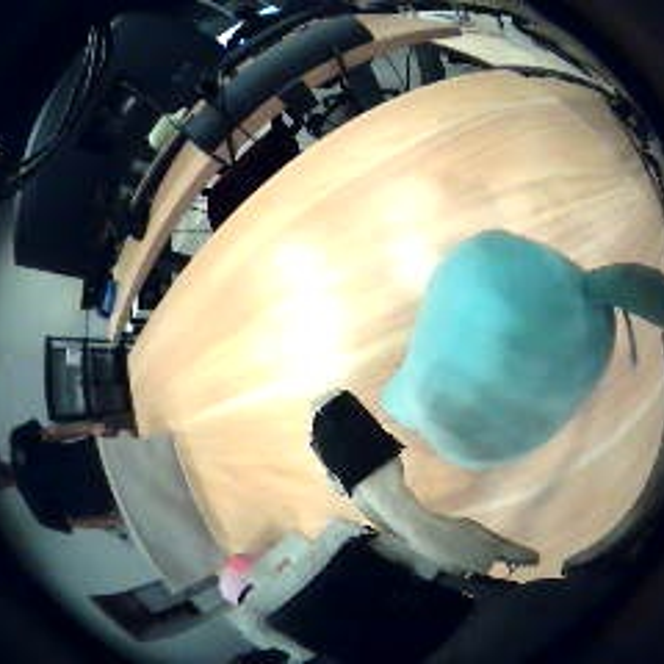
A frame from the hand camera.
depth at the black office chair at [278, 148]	625 mm
